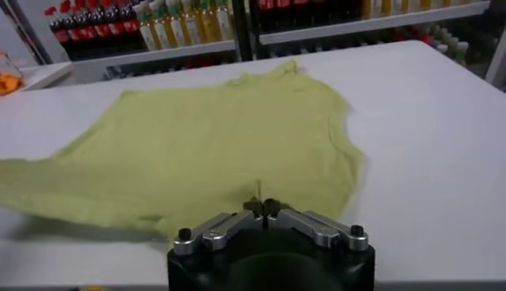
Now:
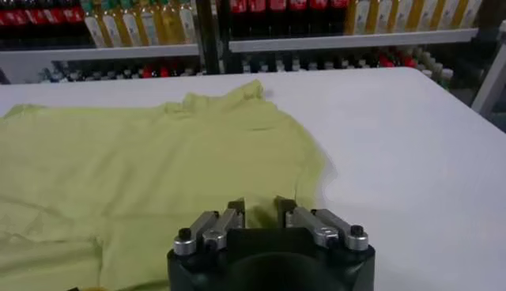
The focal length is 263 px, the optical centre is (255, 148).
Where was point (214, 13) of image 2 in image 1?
[247, 11]
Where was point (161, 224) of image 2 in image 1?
[245, 145]
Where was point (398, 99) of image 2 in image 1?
[403, 64]
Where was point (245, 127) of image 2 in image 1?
[288, 92]
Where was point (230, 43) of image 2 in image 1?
[260, 36]
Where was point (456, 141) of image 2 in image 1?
[444, 88]
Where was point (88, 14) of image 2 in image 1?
[142, 24]
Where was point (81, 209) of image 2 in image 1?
[192, 143]
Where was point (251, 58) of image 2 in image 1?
[277, 49]
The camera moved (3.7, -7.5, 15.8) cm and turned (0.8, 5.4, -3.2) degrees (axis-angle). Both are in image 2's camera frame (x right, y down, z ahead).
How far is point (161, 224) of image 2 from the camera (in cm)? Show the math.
Same point in image 1: (245, 145)
Lens distortion: small
Without the rotation = (245, 145) rotated by (-0.8, -5.4, 3.2) degrees = (220, 147)
Shift in y = 147 - 224 = -77 px
Pixels from centre = 147 - 148 = -1 px
Depth = (focal length * move down - pixels from centre * move ahead) / shift = (263 * (-7.5) - (-1) * 15.8) / (-77) = (-1972.5 - (-15.8)) / (-77) = -1956.7 / (-77) = 25.4 cm
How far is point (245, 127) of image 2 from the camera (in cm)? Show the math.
Same point in image 1: (288, 92)
Lens distortion: small
Without the rotation = (288, 92) rotated by (-0.8, -5.4, 3.2) degrees = (266, 97)
Shift in y = 97 - 127 = -30 px
Pixels from centre = 97 - 148 = -51 px
Depth = (focal length * move down - pixels from centre * move ahead) / shift = (263 * (-7.5) - (-51) * 15.8) / (-30) = (-1972.5 - (-805.8)) / (-30) = -1166.7 / (-30) = 38.9 cm
